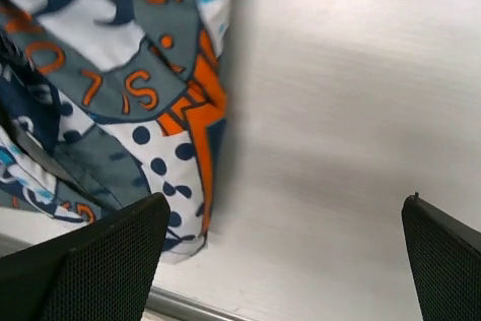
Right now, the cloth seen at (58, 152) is 176 mm from the gripper tips.
